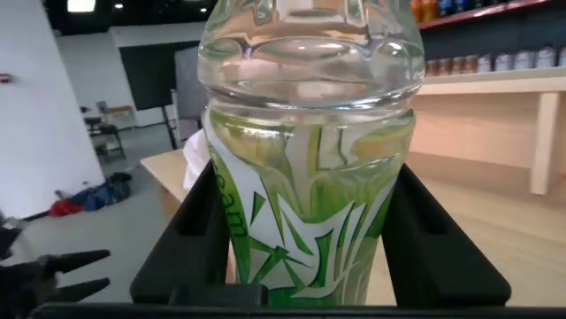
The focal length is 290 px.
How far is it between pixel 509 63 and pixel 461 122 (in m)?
1.321

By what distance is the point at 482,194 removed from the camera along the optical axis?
1.531ft

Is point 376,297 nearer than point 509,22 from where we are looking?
Yes

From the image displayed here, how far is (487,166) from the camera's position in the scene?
1.831 ft

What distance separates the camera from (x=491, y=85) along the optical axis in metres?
0.445

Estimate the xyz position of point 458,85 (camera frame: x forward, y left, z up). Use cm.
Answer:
(48.6, -29.8, 12.3)

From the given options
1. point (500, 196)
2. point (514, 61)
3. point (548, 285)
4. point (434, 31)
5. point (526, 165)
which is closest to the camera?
point (548, 285)

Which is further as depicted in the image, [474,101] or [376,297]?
[474,101]

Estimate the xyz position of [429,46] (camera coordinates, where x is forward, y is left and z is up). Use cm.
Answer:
(195.6, -99.7, 76.1)

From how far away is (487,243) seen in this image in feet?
1.177

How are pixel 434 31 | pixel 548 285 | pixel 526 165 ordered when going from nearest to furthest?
pixel 548 285
pixel 526 165
pixel 434 31

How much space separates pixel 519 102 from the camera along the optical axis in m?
0.500

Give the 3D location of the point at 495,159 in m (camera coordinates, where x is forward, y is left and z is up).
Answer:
(0.560, -0.416, -0.004)

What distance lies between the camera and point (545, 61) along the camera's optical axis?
1.423m

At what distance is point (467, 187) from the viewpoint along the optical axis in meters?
0.497

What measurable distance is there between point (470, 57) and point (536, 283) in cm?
171.6

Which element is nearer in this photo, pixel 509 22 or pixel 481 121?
pixel 481 121

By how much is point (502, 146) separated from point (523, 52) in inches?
53.03

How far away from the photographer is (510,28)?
1595 mm

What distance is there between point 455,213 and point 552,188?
159 millimetres

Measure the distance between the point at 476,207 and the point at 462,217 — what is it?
0.114 ft

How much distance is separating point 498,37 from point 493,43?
1.41 inches

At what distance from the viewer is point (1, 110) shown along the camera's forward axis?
2.666 metres
